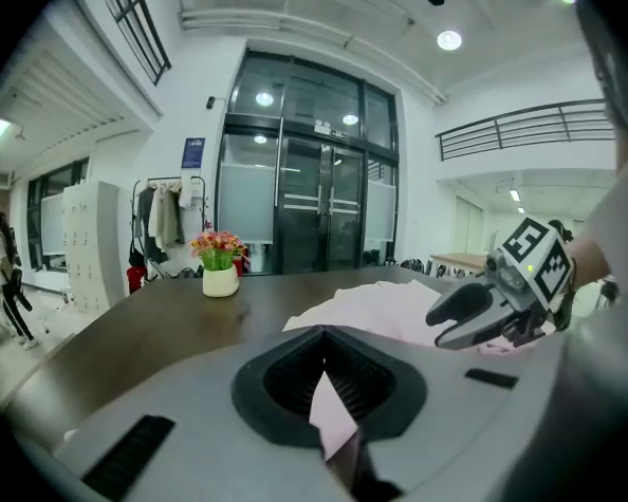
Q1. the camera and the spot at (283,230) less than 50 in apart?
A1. No

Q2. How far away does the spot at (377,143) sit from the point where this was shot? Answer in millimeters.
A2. 2929

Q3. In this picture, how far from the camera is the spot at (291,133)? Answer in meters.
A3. 2.274

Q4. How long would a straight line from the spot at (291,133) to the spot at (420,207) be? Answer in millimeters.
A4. 3045

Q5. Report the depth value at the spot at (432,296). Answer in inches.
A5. 17.0

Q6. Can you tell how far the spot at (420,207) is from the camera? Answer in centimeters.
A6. 308.5

